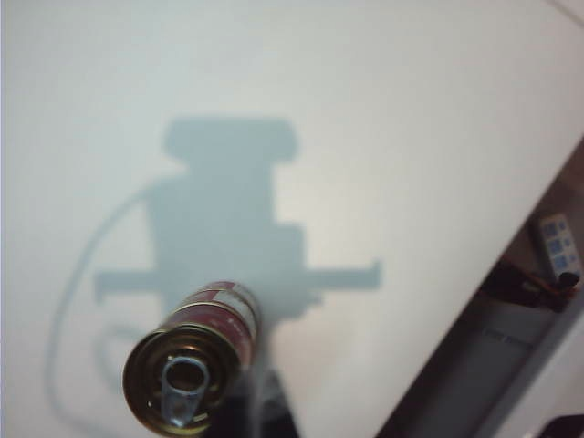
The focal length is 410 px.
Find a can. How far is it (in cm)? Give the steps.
Location: (181, 370)
Edge pixels: (155, 329), (233, 382)
Size in pixels = √((233 − 155)² + (382 − 329)²) = 94 px
Actual size ≈ 4.3 cm
Depth = focal length × actual size ÷ size in pixels = 410 × 4.3 ÷ 94 = 18.8 cm
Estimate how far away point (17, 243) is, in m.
0.285
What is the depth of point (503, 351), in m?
0.553
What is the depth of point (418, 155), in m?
0.295
